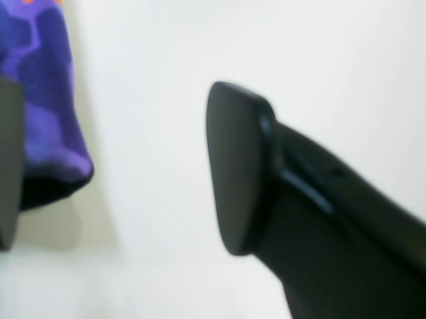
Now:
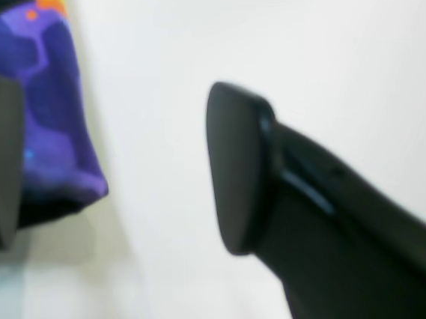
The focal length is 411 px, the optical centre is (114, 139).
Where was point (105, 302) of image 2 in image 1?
[91, 290]
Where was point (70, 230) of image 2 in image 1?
[56, 214]
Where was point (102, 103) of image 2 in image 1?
[91, 90]
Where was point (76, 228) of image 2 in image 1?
[62, 212]
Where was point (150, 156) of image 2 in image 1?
[139, 143]
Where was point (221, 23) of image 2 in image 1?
[212, 13]
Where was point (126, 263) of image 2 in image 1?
[113, 250]
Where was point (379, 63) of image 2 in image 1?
[365, 56]
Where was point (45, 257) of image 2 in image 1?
[30, 242]
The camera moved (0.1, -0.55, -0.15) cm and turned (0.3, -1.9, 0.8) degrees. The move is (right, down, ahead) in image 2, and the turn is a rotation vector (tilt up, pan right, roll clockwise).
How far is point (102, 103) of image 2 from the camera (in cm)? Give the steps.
Same point in image 1: (91, 90)
Lens distortion: small
Corrected for the turn = (91, 90) rotated by (-0.3, 1.9, -0.8) degrees = (104, 92)
Parallax in y = 92 − 103 = -11 px
Pixels from centre = 92 − 139 = -47 px
Depth = (focal length × move down − pixels from centre × move ahead) ÷ parallax = (411 × (-0.55) − (-47) × (-0.15)) ÷ (-11) = (-226.05 − 7.05) ÷ (-11) = -233.1 ÷ (-11) = 21.2 cm
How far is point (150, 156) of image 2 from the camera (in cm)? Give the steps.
Same point in image 1: (139, 143)
Lens distortion: small
Corrected for the turn = (139, 143) rotated by (-0.3, 1.9, -0.8) degrees = (153, 145)
Parallax in y = 145 − 156 = -11 px
Pixels from centre = 145 − 139 = 6 px
Depth = (focal length × move down − pixels from centre × move ahead) ÷ parallax = (411 × (-0.55) − 6 × (-0.15)) ÷ (-11) = (-226.05 − (-0.9)) ÷ (-11) = -225.15 ÷ (-11) = 20.5 cm
